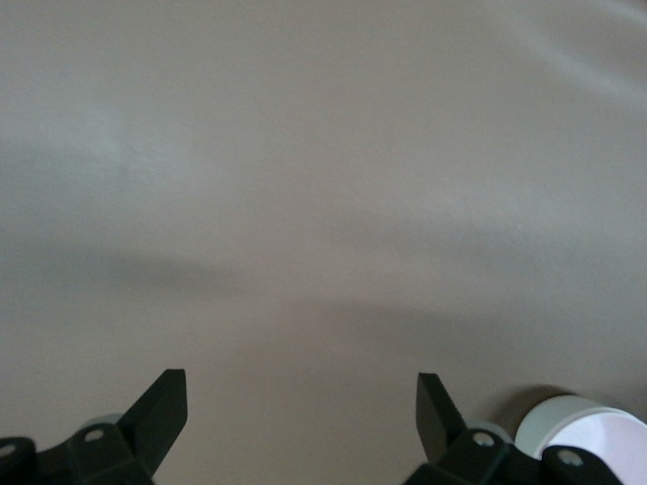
The distance between the lens and the pale bowl at pixel (591, 433) is 36 cm.
The range from the camera to the spot at pixel (339, 463) is 36 cm.
The spot at pixel (493, 108) sits 33 cm from the camera.
